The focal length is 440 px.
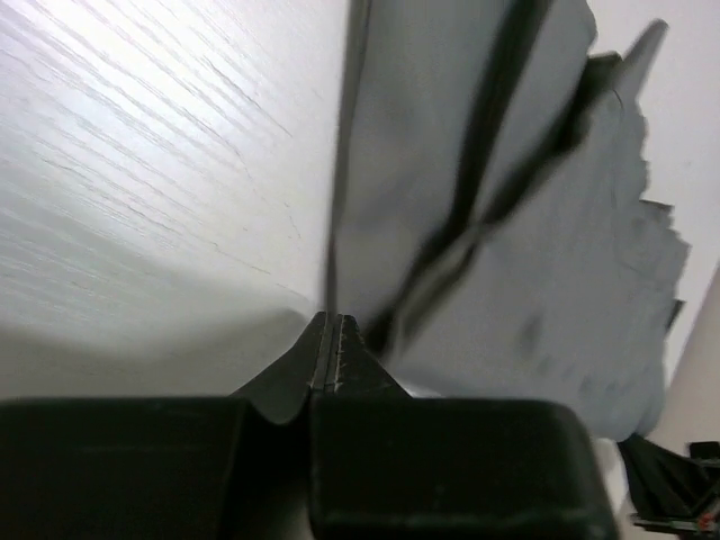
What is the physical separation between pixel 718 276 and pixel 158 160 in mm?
945

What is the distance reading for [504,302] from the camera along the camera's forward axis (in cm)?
23.0

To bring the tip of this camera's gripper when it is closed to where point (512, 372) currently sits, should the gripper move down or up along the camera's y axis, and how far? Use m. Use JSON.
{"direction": "down", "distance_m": 0.042}

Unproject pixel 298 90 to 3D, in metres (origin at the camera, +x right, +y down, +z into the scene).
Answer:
(-0.016, -0.055, 0.131)

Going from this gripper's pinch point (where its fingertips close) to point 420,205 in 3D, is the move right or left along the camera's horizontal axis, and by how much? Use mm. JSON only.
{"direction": "right", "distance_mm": 32}

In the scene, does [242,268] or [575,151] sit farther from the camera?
[575,151]

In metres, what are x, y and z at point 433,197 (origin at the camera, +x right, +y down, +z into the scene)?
(0.033, -0.031, 0.178)

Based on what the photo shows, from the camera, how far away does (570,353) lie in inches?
12.71

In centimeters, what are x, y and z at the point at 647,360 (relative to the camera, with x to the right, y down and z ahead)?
(30.3, 8.8, 44.7)

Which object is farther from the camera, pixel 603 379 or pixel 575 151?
pixel 603 379

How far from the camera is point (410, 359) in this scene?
0.606 ft

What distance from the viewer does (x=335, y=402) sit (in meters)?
0.035

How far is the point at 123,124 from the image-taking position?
0.103m

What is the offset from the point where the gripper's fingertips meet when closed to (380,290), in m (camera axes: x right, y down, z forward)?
(0.017, -0.010, 0.023)

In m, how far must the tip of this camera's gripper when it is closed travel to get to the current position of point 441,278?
0.062

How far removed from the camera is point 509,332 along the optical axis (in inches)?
9.62

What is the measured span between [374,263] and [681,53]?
333 mm

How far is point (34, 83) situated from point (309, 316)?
10.0 cm

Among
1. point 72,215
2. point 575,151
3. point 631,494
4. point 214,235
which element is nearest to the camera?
point 72,215

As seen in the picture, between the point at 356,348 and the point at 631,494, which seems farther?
the point at 631,494

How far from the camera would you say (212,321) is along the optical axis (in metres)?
0.132

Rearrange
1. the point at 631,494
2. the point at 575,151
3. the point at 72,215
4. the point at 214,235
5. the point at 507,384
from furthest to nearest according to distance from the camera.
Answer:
the point at 631,494 → the point at 507,384 → the point at 575,151 → the point at 214,235 → the point at 72,215

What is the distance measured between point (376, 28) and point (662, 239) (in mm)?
376

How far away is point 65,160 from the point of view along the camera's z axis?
0.097m

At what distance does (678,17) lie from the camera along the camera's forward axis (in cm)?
30.9

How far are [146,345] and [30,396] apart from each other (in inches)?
1.10

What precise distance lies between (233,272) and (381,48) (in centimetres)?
8.5
